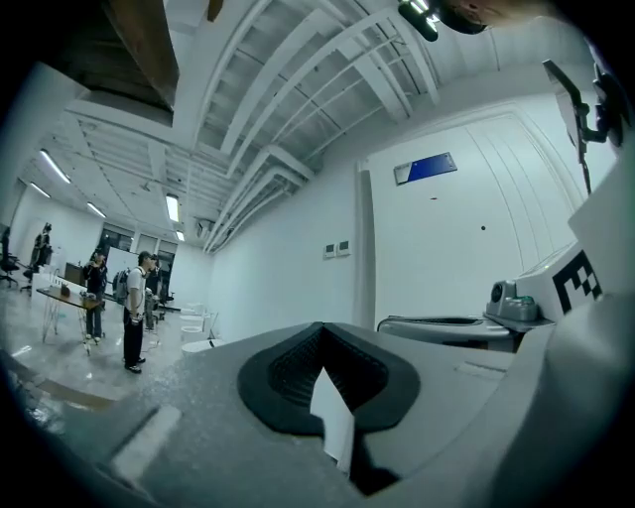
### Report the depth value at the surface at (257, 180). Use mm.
Depth: 1369 mm.

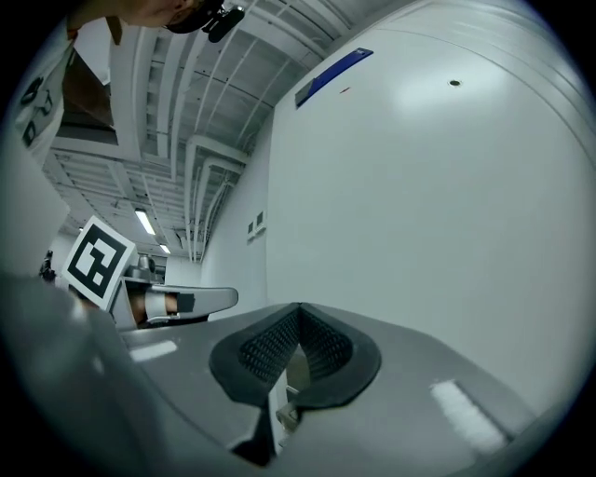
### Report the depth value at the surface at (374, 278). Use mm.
Depth: 145 mm.

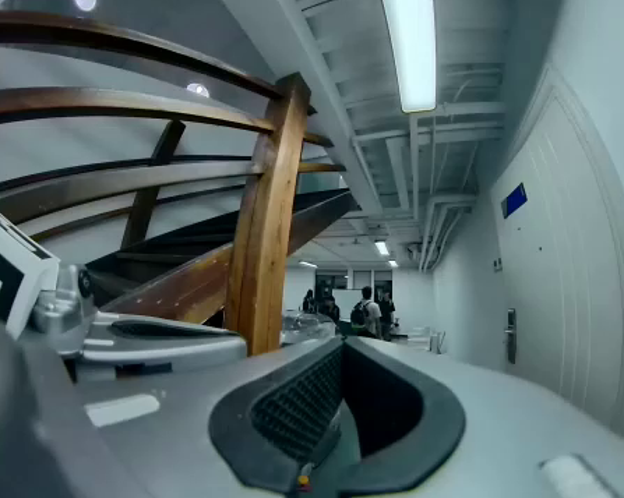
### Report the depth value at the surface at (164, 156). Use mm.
Depth: 1569 mm.

